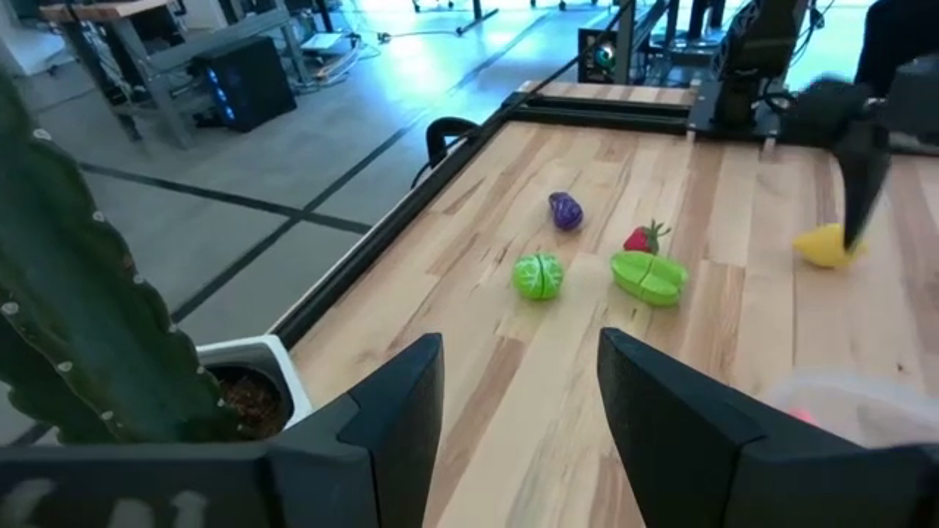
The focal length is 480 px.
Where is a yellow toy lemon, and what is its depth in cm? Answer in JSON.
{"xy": [819, 244], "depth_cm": 49.1}
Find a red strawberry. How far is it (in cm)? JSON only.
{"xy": [643, 239], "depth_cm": 52.9}
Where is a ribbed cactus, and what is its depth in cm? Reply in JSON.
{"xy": [103, 371], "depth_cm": 19.4}
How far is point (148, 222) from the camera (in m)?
2.505
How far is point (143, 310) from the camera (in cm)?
20.2
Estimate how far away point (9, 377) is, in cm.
18.5
